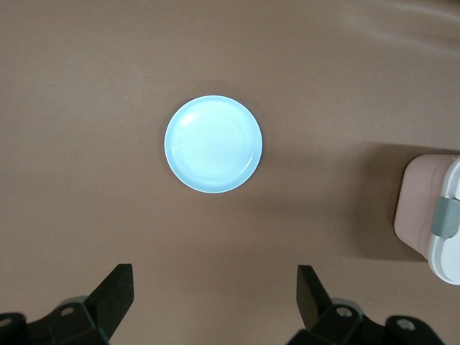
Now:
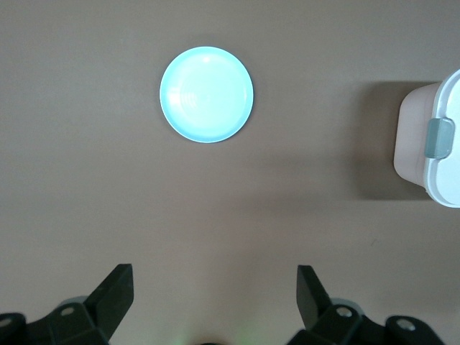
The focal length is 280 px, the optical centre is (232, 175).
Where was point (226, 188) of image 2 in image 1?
[225, 238]
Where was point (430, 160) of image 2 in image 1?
[436, 237]
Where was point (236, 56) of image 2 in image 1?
[246, 107]
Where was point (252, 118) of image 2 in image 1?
[258, 170]
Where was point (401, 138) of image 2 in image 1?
[404, 202]
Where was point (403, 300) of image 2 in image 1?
out of view
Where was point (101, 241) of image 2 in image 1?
[87, 285]
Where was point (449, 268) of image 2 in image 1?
[440, 330]
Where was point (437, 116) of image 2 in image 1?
[446, 195]
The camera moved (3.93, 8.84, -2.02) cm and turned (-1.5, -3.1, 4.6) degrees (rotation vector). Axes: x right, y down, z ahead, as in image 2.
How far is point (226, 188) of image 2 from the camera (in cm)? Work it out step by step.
In image 1: (225, 238)
Lens distortion: small
With the camera's turn undone = (225, 238) rotated by (1.5, 3.1, -4.6) degrees = (245, 230)
Shift in y = 230 - 188 = 42 px
Pixels from centre = 230 - 175 = 55 px
Depth = (focal length * move down - pixels from centre * move ahead) / shift = (280 * 8.84 - 55 * (-2.02)) / 42 = (2475.2 - (-111.1)) / 42 = 2586.3 / 42 = 61.6 cm
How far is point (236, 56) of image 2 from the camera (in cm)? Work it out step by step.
In image 1: (246, 107)
Lens distortion: small
With the camera's turn undone = (246, 107) rotated by (1.5, 3.1, -4.6) degrees = (256, 97)
Shift in y = 97 - 56 = 41 px
Pixels from centre = 97 - 175 = -78 px
Depth = (focal length * move down - pixels from centre * move ahead) / shift = (280 * 8.84 - (-78) * (-2.02)) / 41 = (2475.2 - 157.56) / 41 = 2317.64 / 41 = 56.5 cm
